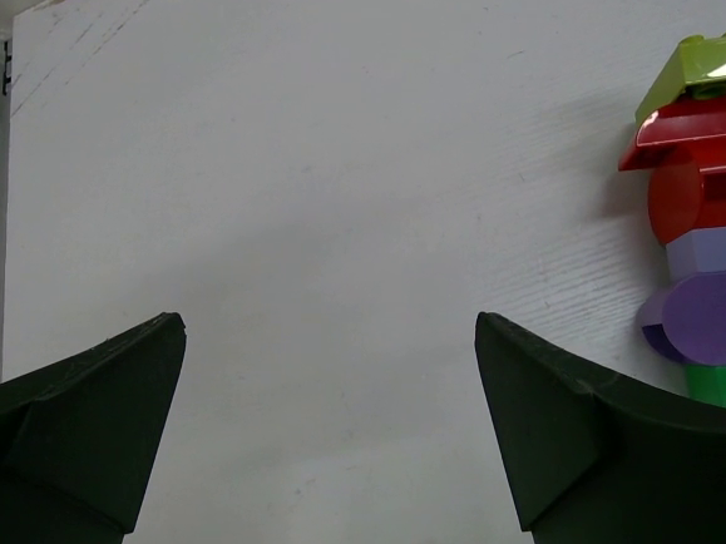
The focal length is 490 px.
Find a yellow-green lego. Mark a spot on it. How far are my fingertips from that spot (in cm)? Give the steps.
Where the fingertips would meet: pixel (325, 323), depth ≈ 14.9 cm
Yellow-green lego: pixel (705, 65), depth ≈ 20.1 cm
Ahead = object depth - fingertip depth = 20.1 - 14.9 = 5.2 cm
Right of the fingertips ≈ 15.5 cm
Down from the fingertips ≈ -10.1 cm
Straight-line distance = √(ahead² + right² + down²) = √(5.2² + 15.5² + (-10.1)²) = 19.2 cm
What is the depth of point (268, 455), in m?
0.268
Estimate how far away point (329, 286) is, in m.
0.292
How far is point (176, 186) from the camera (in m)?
0.350
